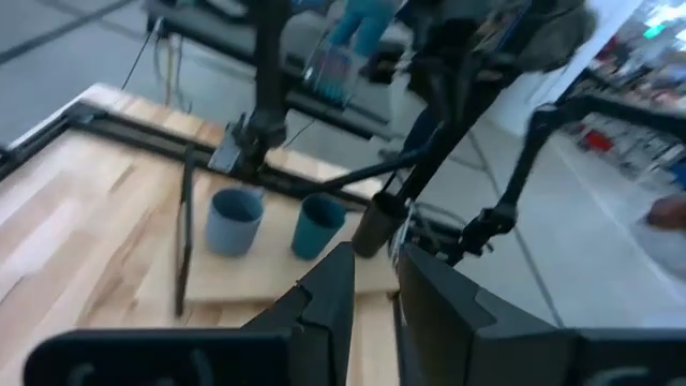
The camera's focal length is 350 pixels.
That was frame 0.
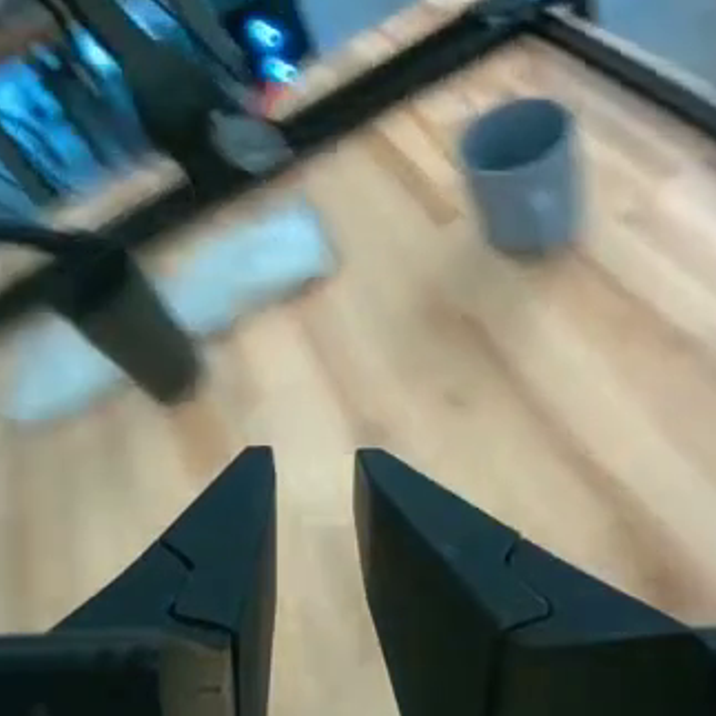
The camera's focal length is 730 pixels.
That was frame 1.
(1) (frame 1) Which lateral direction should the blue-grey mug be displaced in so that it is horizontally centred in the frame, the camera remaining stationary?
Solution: Left
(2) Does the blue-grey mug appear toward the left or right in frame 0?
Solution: Left
